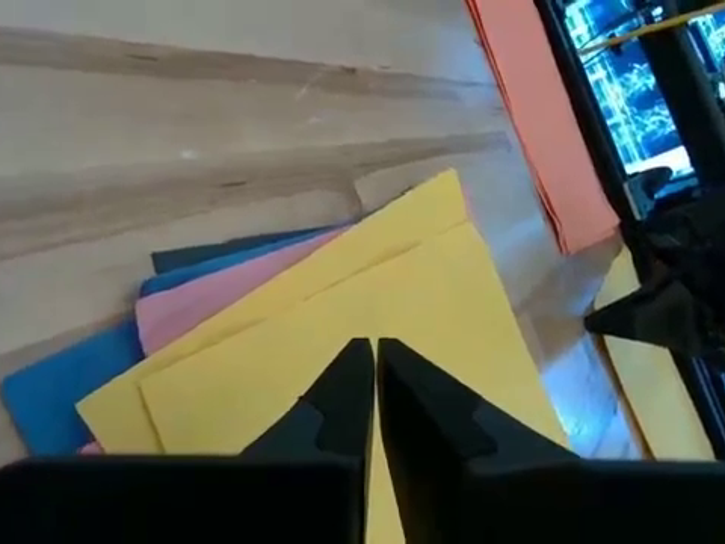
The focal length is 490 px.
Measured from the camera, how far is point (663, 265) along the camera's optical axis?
43.5cm

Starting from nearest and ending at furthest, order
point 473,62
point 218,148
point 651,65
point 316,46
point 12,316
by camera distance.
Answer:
point 12,316 < point 218,148 < point 316,46 < point 473,62 < point 651,65

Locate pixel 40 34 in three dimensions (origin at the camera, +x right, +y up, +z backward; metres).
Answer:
(-0.099, 0.073, -0.142)

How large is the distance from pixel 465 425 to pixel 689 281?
1.379 ft

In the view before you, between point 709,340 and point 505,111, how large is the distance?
259 millimetres

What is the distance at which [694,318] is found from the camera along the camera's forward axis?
39.4cm

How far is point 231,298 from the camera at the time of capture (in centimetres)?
16.6

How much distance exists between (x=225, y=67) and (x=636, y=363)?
55.0 centimetres

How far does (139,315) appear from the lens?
13.8 cm

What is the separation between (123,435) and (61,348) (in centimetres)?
2.8

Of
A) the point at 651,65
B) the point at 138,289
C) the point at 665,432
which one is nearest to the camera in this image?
the point at 138,289

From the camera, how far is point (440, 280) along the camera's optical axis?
281 mm

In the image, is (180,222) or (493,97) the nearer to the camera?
(180,222)

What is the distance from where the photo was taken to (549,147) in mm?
553

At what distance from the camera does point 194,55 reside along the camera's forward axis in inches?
7.45

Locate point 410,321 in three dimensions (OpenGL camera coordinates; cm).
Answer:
(2.3, -2.5, -24.8)

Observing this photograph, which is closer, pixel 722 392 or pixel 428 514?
pixel 428 514

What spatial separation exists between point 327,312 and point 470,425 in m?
0.141

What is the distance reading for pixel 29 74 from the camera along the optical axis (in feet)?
0.444

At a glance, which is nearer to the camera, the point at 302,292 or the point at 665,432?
the point at 302,292

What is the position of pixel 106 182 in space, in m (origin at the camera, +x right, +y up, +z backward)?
(-0.079, 0.028, -0.145)

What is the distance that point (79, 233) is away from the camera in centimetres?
13.4

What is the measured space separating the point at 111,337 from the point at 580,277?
0.470m
